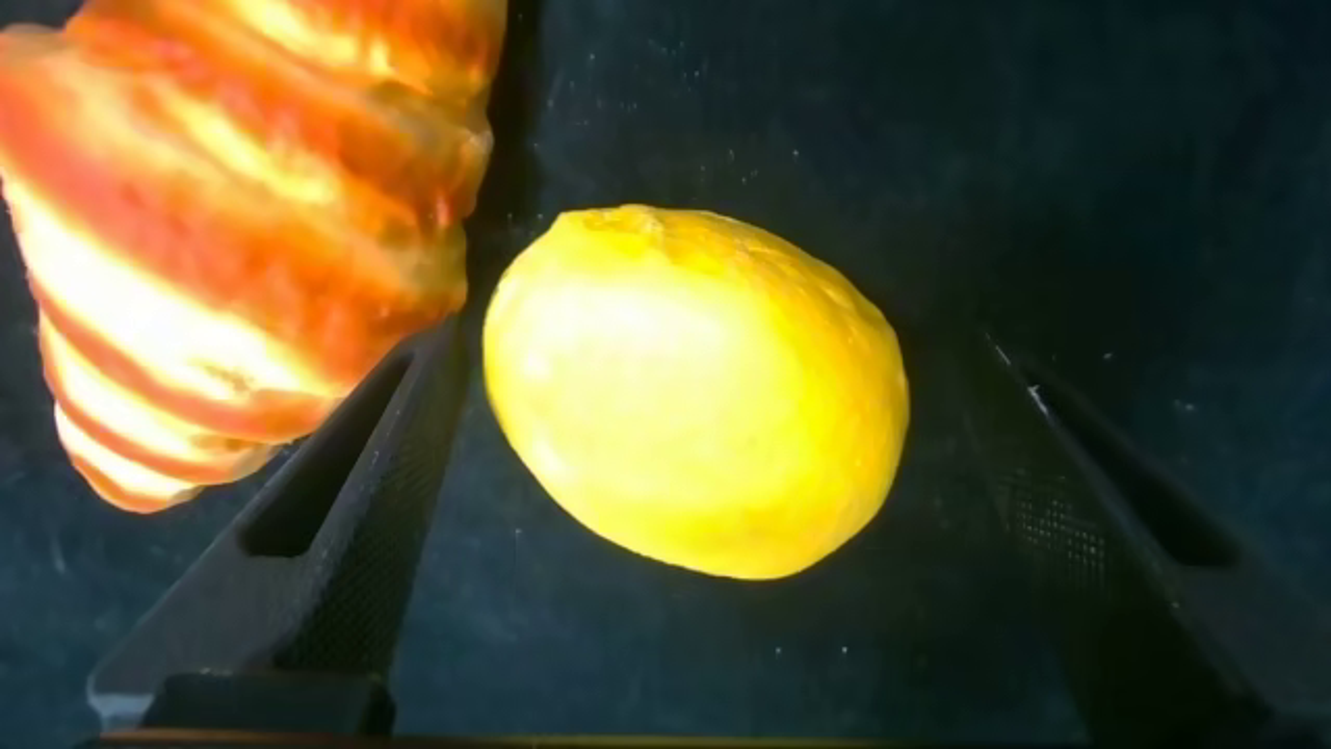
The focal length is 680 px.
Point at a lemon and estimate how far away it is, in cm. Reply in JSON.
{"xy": [697, 392], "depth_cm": 10.3}
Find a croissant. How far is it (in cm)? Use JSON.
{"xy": [229, 229], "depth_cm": 10.3}
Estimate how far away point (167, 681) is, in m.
0.06
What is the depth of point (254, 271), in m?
0.11
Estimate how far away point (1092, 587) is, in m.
0.09
